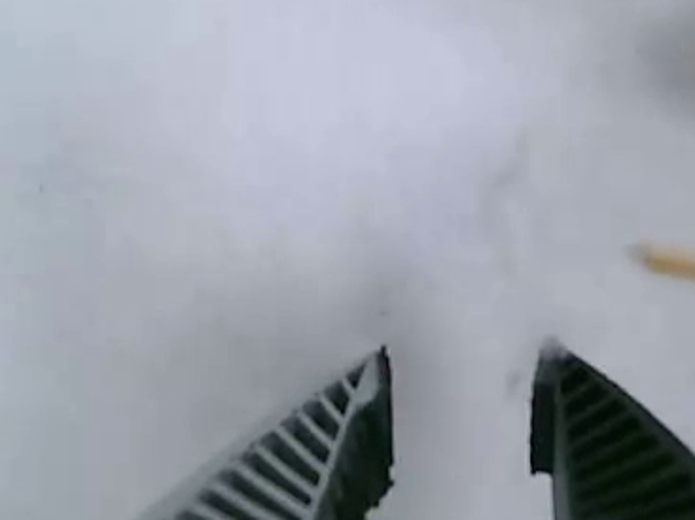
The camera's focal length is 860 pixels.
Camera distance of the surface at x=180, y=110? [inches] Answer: 8.0in.
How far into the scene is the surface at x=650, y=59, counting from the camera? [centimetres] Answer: 17.8cm.
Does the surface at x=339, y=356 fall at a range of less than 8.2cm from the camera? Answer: No.
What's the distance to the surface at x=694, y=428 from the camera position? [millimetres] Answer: 162mm.
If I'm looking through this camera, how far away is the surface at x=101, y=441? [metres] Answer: 0.192m.
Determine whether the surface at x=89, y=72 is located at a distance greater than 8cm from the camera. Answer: Yes.
